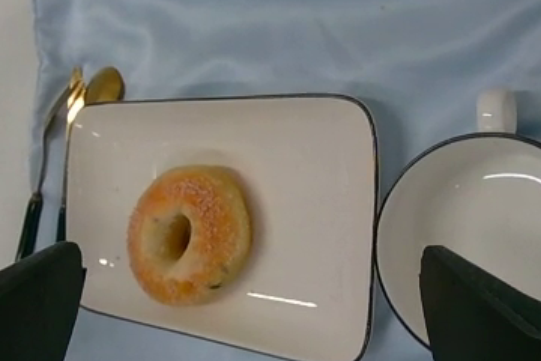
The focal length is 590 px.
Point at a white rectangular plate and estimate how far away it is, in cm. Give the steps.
Position in the image: (299, 151)
Edges: (222, 100), (222, 342)
Apparent span = 342 − 100 = 242 px
Actual span ≈ 15.2 cm
Distance from the camera = focal length × actual span / apparent span = 590 × 15.2 / 242 = 37.1 cm
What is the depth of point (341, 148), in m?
0.326
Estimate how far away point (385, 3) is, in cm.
32.6
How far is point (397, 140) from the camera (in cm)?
32.7
